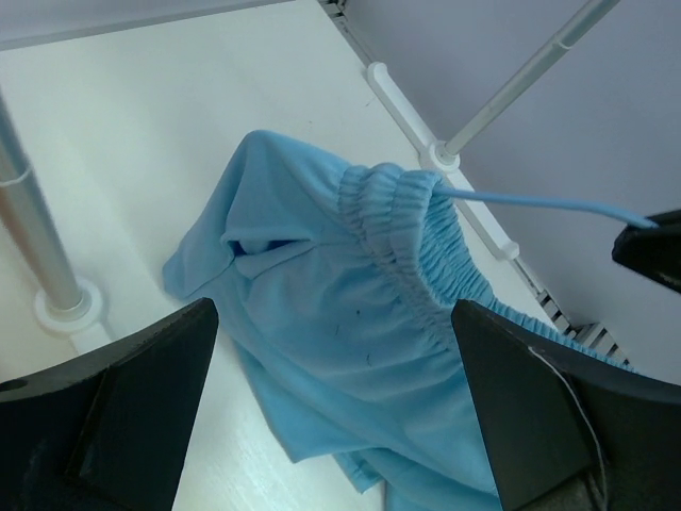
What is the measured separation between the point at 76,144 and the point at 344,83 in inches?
15.17

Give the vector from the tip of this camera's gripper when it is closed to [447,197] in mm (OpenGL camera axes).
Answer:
(52, 49, -47)

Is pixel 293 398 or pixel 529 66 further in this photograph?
pixel 529 66

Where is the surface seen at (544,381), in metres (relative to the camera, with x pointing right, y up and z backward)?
(0.043, -0.026, -0.087)

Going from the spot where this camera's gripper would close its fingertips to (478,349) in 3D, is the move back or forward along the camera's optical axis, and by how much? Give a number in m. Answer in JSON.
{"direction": "back", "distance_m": 0.020}

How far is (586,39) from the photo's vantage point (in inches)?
19.91

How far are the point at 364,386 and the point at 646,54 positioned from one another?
500 millimetres

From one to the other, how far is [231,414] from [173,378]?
34.1cm

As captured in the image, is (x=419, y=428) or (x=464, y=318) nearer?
(x=464, y=318)

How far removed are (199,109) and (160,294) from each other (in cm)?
25.2

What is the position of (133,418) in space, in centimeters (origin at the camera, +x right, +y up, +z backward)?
(-4.6, -3.5, -9.1)

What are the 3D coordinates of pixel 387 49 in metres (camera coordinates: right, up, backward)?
(0.081, 0.372, -0.730)

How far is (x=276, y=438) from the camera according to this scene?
429 mm

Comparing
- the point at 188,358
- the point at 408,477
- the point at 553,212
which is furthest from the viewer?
the point at 553,212

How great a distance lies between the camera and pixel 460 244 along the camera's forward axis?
0.228 m

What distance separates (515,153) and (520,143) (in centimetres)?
1.9

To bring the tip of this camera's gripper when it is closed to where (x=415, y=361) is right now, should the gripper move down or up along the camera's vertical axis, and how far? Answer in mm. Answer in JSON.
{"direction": "down", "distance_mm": 37}

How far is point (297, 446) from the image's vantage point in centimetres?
42.3

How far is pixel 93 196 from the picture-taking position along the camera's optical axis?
446mm

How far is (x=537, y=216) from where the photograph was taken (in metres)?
0.663

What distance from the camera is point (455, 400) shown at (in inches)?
9.94

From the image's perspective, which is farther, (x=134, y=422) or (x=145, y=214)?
(x=145, y=214)

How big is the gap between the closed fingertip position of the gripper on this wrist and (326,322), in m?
0.108

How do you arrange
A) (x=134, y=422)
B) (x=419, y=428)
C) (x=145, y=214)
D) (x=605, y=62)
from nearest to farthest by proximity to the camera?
(x=134, y=422), (x=419, y=428), (x=145, y=214), (x=605, y=62)

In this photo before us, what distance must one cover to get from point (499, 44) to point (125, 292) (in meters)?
0.584

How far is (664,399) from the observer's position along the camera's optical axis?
0.062 m

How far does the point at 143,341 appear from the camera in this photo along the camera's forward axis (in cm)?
10.2
